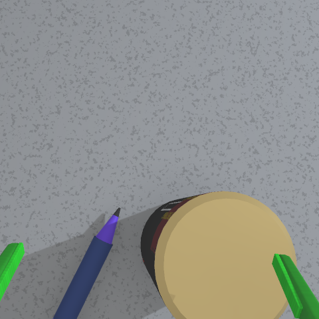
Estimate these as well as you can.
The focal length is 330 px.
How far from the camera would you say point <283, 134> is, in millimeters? around 300mm
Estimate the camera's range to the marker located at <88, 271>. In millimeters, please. around 245mm
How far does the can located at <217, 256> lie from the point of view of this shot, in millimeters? around 166mm
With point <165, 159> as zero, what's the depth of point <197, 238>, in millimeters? around -117mm
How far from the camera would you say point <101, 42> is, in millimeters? around 292mm
